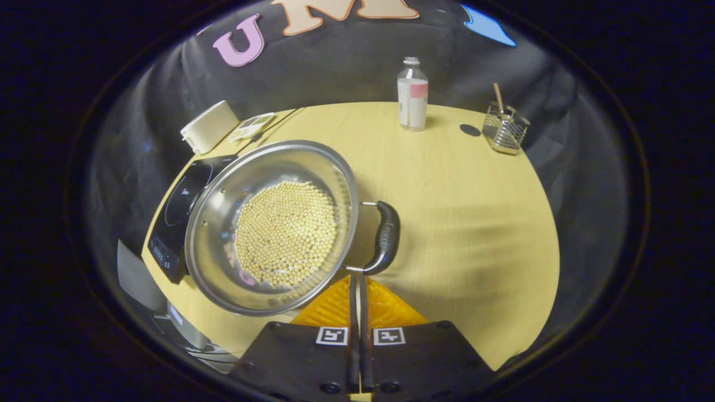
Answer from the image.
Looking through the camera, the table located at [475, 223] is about 22.0 centimeters away.
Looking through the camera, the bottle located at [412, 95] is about 27.4 centimeters away.
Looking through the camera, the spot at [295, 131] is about 42.8 centimeters away.
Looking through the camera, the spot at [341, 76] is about 39.2 centimeters away.
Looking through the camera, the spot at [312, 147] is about 23.2 centimeters away.
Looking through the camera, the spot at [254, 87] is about 42.1 centimeters away.
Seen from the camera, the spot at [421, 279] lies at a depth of 19.1 centimeters.
